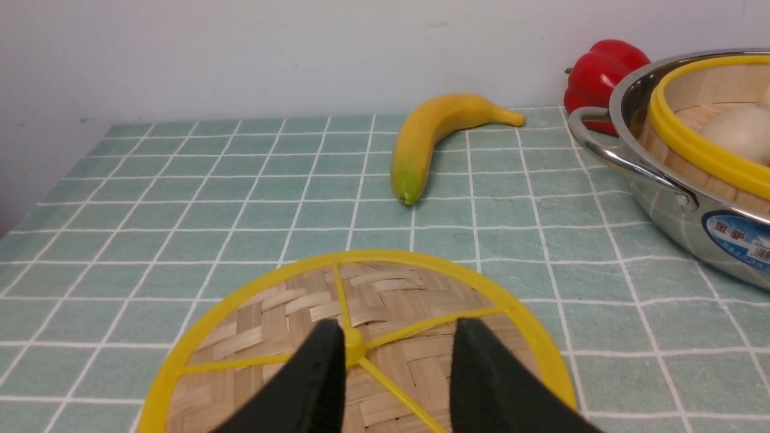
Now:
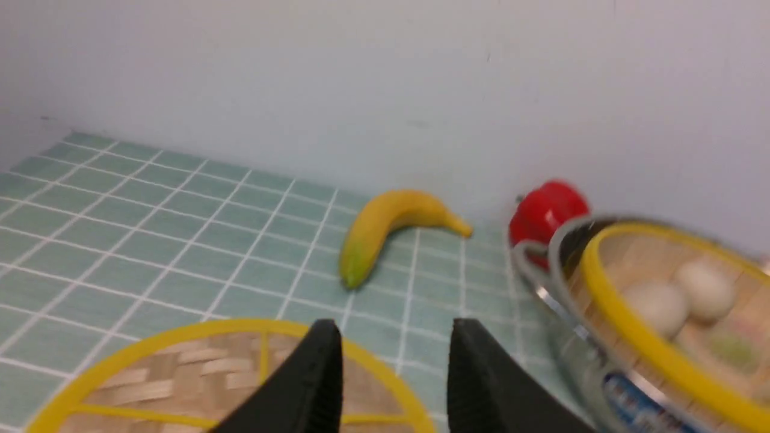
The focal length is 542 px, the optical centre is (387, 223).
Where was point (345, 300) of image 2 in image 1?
[408, 217]
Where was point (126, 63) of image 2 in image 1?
[136, 46]
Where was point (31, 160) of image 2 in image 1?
[82, 165]
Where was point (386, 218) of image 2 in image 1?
[430, 127]
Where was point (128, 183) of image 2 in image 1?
[174, 161]
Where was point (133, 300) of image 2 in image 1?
[209, 266]
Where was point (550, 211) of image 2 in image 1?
[603, 74]
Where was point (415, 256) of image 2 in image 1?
[470, 158]
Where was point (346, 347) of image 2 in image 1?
[418, 260]
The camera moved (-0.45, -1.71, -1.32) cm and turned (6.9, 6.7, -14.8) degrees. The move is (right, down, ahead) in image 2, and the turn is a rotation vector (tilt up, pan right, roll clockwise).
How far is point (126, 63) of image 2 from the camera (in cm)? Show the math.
Match in image 1: (136, 46)
Lens distortion: small
Corrected for the turn = (136, 46) rotated by (-6.9, -6.7, 14.8) degrees = (115, 41)
Disparity in y = 41 − 63 = -22 px
Pixels from centre = 41 − 223 = -182 px
Depth = (focal length × move down − pixels from centre × move ahead) / disparity = (542 × (-1.71) − (-182) × (-1.32)) / (-22) = (-926.82 − 240.24) / (-22) = -1167.06 / (-22) = 53.0 cm
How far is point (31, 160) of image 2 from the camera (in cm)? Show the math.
Match in image 1: (82, 165)
Lens distortion: small
Corrected for the turn = (82, 165) rotated by (-6.9, -6.7, 14.8) degrees = (17, 139)
Disparity in y = 139 − 160 = -21 px
Pixels from centre = 139 − 223 = -84 px
Depth = (focal length × move down − pixels from centre × move ahead) / disparity = (542 × (-1.71) − (-84) × (-1.32)) / (-21) = (-926.82 − 110.88) / (-21) = -1037.7 / (-21) = 49.4 cm
